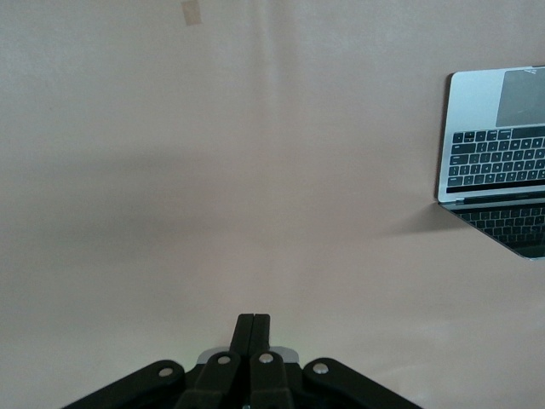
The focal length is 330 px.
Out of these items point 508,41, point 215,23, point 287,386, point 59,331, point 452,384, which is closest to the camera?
point 287,386

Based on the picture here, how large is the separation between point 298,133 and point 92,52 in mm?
314

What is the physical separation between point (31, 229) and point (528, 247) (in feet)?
2.40

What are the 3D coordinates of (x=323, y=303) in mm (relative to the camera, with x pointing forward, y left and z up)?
(636, -93, -184)

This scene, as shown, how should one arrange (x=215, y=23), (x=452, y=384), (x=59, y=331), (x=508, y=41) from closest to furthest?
(x=215, y=23), (x=508, y=41), (x=59, y=331), (x=452, y=384)

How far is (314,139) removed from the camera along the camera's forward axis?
0.52m

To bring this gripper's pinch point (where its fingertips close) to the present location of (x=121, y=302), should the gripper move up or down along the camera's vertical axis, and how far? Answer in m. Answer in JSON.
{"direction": "down", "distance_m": 0.111}

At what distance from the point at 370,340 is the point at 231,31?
62.0cm

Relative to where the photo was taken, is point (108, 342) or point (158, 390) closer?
point (158, 390)

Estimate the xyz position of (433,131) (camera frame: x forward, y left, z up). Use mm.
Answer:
(530, -255, 124)

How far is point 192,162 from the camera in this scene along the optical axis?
0.52 meters

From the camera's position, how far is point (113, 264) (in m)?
0.58

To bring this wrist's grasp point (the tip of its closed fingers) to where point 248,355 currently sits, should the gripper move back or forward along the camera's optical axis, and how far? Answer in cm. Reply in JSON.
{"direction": "back", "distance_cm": 3.7}

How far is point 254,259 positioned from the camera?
23.26 inches

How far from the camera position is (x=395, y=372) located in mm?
716

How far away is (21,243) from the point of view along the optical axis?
55.2 cm

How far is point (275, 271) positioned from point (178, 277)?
17.5 centimetres

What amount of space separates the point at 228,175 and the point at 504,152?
0.46m

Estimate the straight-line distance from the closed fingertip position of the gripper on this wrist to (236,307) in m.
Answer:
0.48

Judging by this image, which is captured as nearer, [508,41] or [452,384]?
[508,41]

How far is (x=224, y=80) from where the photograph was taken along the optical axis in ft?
1.58

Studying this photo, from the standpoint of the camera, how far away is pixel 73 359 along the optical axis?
2.118 ft

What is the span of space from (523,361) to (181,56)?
3.019 feet

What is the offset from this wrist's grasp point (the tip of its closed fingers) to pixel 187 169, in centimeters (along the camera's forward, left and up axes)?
(36.0, 12.9, 12.4)

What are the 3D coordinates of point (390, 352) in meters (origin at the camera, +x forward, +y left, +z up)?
(0.693, -0.244, -0.304)

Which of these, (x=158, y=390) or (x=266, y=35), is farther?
(x=266, y=35)

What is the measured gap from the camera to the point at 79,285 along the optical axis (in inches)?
23.15
